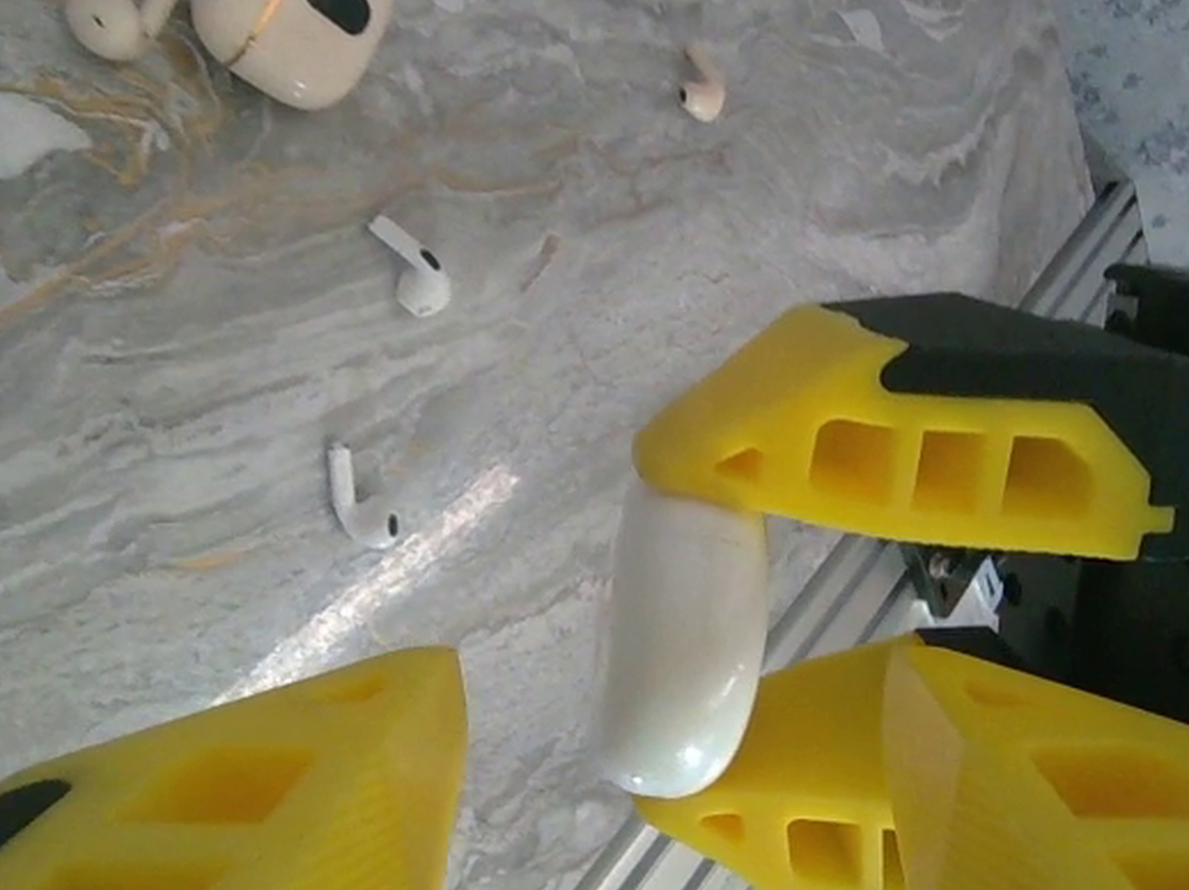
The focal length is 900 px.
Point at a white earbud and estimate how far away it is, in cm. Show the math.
Location: (111, 26)
Edge pixels: (68, 26), (171, 12)
Apparent size = √((171 - 68)² + (26 - 12)²) = 104 px
Physical size ≈ 2.3 cm
Depth = focal length · physical size / apparent size = 900 · 2.3 / 104 = 19.9 cm
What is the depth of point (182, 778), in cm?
6.8
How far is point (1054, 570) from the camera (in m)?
0.161
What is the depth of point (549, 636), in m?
0.312
